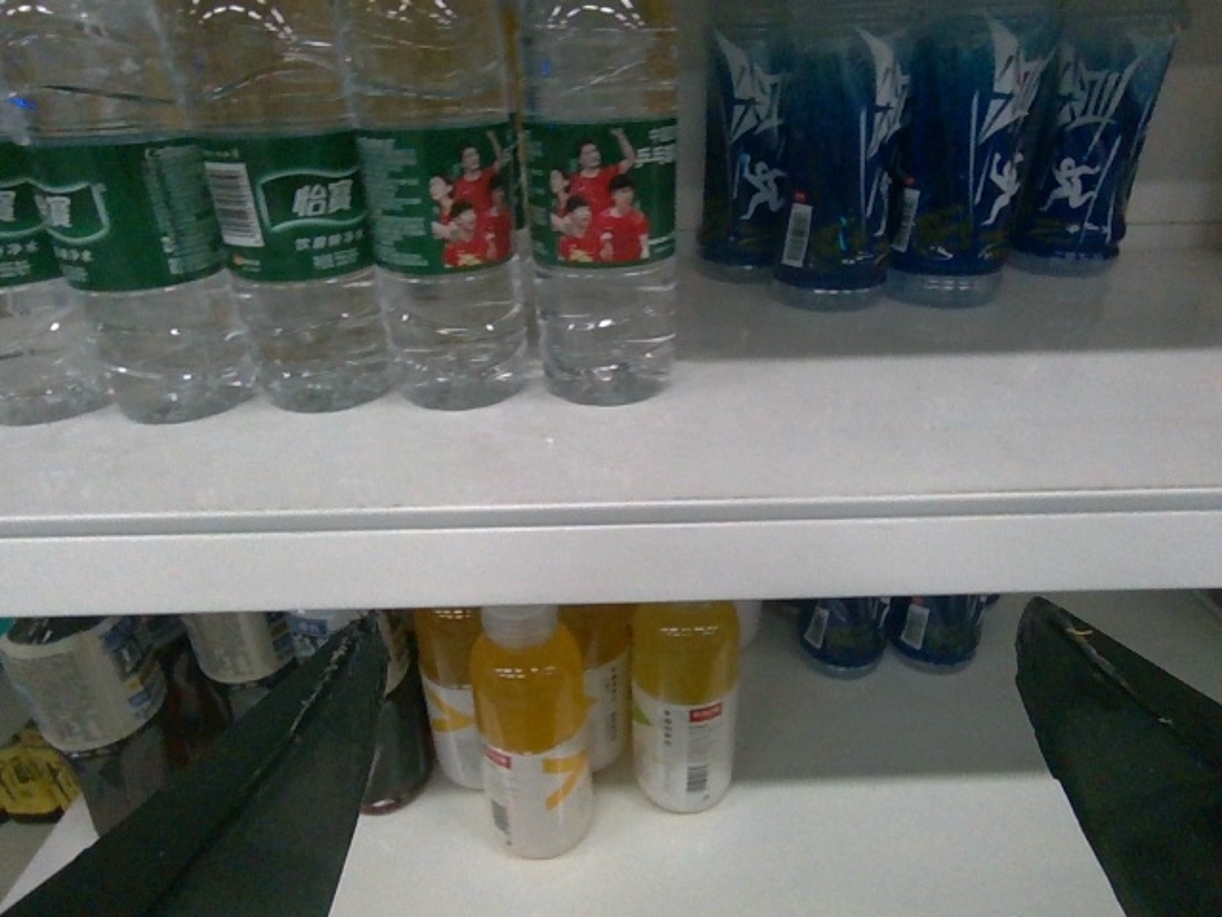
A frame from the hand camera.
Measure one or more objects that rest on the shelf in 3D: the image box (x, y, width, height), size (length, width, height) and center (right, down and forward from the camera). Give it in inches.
orange juice bottle: [472, 606, 122, 252]; [2.3, 1.2, 7.1]; [-1.7, 6.5, 17.0] in

